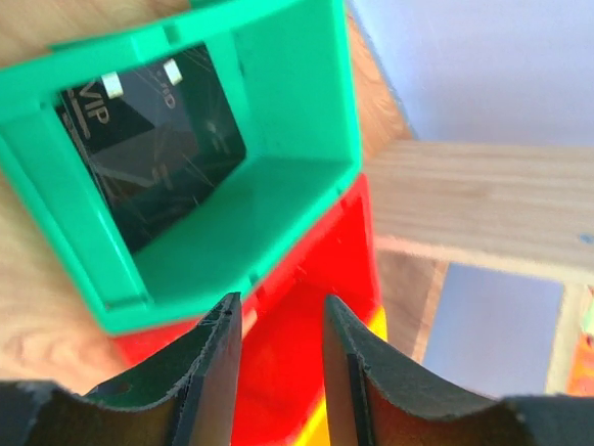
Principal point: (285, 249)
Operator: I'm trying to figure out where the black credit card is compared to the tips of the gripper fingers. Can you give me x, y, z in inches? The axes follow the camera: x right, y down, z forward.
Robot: (-2.9, -2.8, 3.8)
